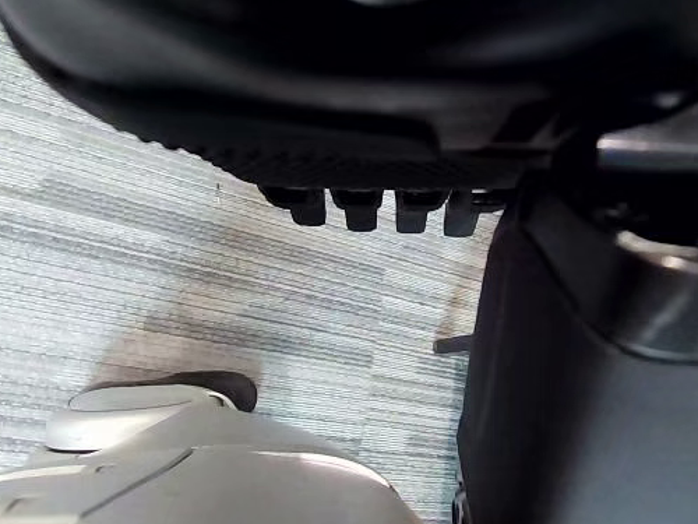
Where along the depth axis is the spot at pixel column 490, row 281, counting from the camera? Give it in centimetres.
6.2 cm

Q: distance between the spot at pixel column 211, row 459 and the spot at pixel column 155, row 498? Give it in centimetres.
1.7 cm

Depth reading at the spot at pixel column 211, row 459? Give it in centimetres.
10.7 cm

